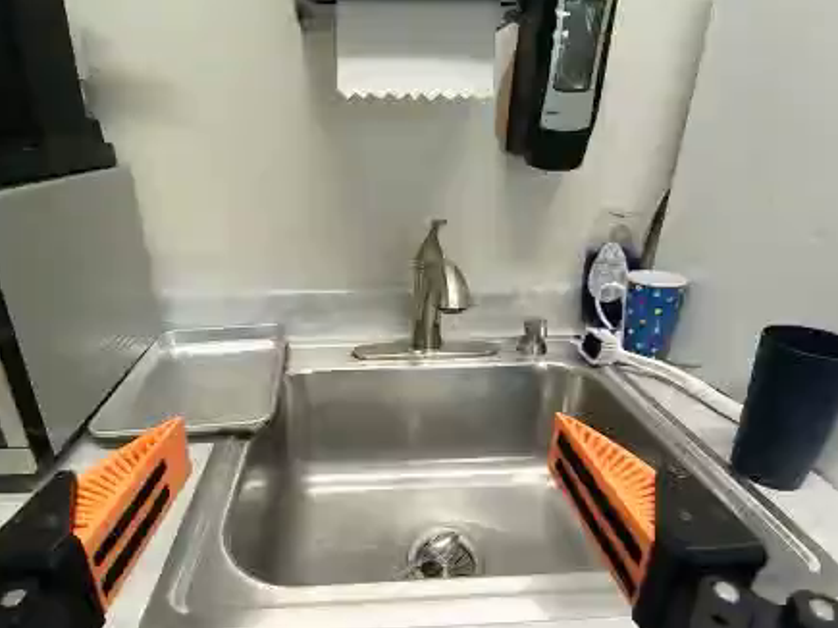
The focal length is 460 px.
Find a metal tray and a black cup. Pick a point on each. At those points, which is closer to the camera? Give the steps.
Metal tray: at (197, 382), depth ≈ 71.8 cm
Black cup: at (796, 407), depth ≈ 46.8 cm
Compare the depths: 46.8 < 71.8
Closer: black cup
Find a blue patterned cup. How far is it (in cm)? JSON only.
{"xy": [657, 313], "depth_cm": 73.9}
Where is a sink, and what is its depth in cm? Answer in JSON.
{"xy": [386, 469], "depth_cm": 81.4}
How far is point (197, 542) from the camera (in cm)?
45.3
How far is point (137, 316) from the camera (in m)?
0.772
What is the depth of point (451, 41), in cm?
57.6
